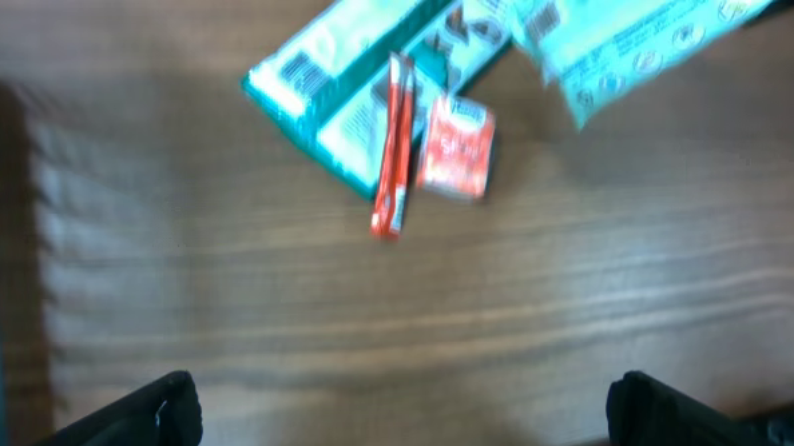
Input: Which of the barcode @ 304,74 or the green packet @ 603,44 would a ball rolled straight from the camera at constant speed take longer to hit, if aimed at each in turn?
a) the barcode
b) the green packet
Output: a
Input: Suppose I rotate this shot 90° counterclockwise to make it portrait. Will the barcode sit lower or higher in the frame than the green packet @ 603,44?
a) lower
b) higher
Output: a
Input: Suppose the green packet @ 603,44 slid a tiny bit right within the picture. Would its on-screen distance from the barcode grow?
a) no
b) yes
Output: b
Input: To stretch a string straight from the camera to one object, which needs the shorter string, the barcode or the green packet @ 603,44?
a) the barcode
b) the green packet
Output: b
